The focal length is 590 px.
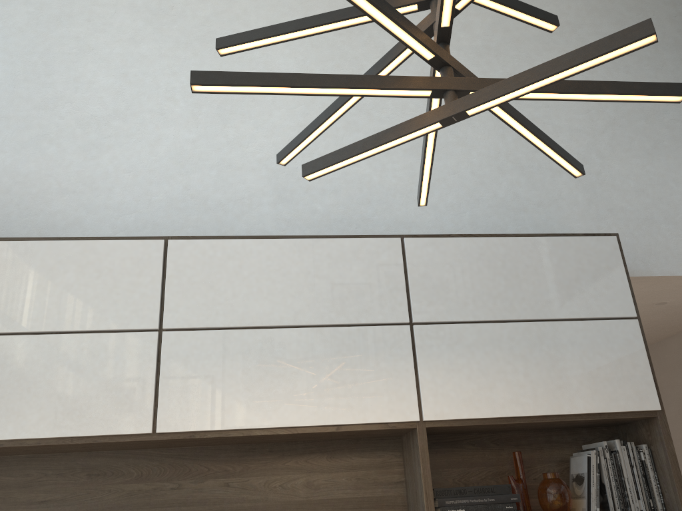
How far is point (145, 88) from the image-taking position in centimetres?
314

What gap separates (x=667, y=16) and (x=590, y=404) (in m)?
2.76

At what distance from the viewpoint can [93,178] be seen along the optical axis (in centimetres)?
290

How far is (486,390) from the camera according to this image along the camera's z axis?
234cm

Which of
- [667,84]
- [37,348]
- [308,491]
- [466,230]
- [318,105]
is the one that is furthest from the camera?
[318,105]

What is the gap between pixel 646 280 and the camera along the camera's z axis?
3.08 meters

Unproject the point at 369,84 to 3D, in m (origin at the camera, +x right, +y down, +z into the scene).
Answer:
(0.05, -0.28, 0.95)

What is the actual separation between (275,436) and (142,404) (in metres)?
0.51

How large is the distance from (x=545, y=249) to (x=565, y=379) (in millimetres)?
578

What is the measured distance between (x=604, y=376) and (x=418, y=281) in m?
0.85

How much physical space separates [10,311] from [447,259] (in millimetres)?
1763

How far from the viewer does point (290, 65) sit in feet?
10.8

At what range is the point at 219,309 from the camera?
2.36m

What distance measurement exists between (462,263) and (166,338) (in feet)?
4.14

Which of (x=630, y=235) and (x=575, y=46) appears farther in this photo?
(x=575, y=46)

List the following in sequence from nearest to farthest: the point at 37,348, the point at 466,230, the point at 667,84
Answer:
the point at 667,84 < the point at 37,348 < the point at 466,230

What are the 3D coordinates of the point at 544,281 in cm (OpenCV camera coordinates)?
(88, 11, 256)

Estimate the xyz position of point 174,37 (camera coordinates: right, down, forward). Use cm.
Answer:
(-93, -122, 329)

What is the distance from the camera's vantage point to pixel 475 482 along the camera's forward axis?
2.52 meters

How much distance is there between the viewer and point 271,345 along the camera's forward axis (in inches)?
91.5

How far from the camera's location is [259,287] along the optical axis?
2413mm

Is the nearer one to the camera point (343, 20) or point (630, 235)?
point (343, 20)
